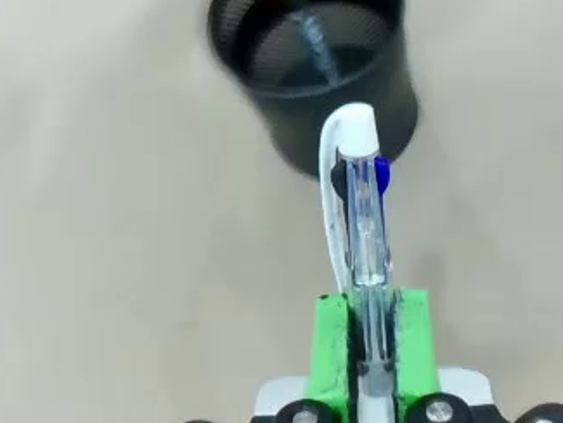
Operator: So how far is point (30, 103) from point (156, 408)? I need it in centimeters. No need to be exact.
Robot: 21 cm
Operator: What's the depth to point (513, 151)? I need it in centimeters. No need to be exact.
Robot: I'd say 30 cm.
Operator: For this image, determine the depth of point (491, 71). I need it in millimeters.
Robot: The camera is 314 mm from point (491, 71).
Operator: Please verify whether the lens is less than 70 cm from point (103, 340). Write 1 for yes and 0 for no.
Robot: 1
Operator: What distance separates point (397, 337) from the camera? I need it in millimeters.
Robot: 123 mm, roughly.
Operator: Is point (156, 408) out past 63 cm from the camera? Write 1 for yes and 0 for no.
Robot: 0
